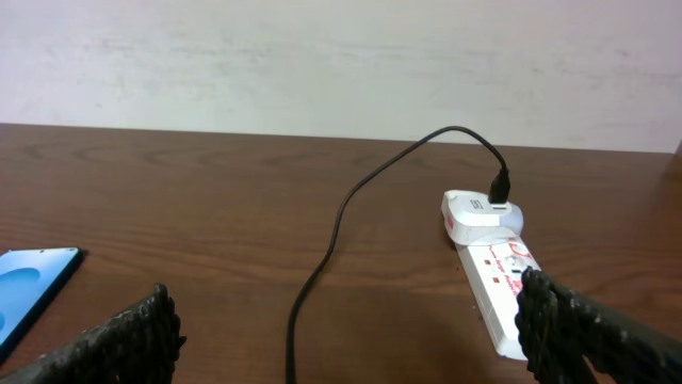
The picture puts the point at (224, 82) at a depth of 0.580 m.
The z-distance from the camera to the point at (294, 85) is 0.579 m.
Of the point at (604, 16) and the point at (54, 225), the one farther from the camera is the point at (604, 16).
